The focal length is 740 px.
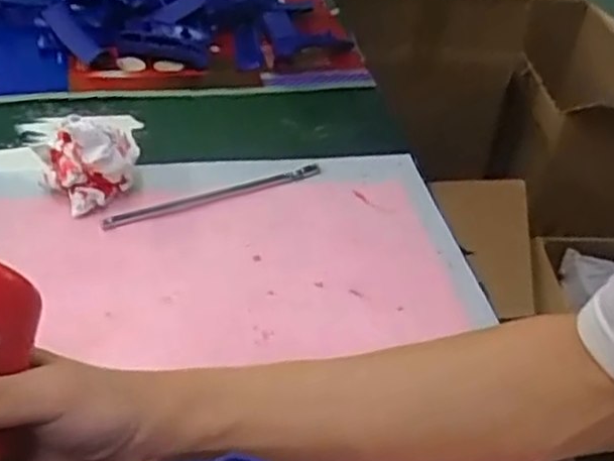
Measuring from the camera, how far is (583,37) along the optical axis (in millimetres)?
1736

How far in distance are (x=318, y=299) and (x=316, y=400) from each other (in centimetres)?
13.1

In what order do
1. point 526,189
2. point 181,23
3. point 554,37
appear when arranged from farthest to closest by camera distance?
point 554,37 → point 526,189 → point 181,23

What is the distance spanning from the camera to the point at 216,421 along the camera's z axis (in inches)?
13.68

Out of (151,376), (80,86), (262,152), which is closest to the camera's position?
(151,376)

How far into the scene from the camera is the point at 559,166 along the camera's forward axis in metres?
1.273

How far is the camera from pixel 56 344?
0.434 metres

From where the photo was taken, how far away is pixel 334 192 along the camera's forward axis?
583 mm

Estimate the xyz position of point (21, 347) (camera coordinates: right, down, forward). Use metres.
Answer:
(-0.117, 0.048, 0.303)

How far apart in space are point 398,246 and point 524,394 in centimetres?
18.5

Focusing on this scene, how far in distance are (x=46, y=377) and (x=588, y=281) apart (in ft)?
3.569

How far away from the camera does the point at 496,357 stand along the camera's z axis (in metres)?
0.381

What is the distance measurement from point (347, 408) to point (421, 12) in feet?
3.359

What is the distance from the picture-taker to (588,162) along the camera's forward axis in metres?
1.271

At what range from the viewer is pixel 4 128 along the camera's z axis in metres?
0.615

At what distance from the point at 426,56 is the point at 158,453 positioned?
3.649ft

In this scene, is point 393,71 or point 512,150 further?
point 512,150

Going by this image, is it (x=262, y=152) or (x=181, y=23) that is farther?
(x=181, y=23)

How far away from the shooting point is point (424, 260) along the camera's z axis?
0.522 meters

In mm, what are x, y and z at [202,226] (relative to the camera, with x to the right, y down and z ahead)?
(-76, -3, 535)

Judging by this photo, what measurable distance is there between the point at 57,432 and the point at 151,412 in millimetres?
44

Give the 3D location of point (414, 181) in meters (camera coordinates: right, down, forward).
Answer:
(0.087, -0.040, 0.597)
